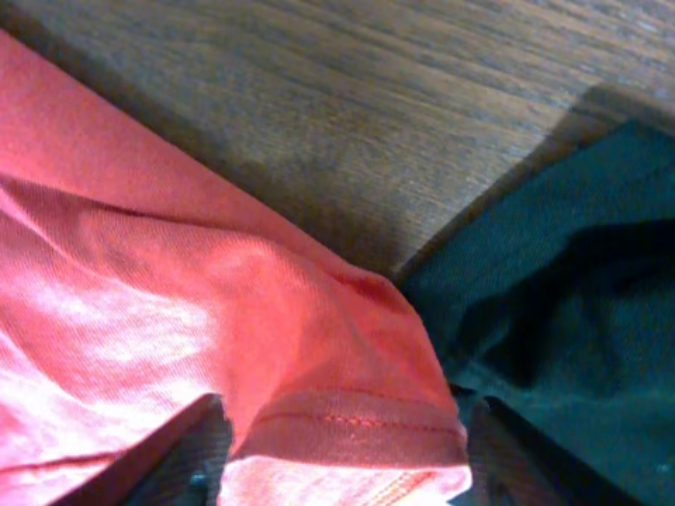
How far into the scene is the spot at pixel (101, 130), counting from the camera? (in cm) Number only.
Answer: 11.5
camera to the spot at pixel (153, 182) longer than camera to the spot at pixel (258, 465)?
Answer: yes
How far into the scene is the spot at pixel (408, 55), counting from the camera? (in cm) Number only.
Answer: 11.4
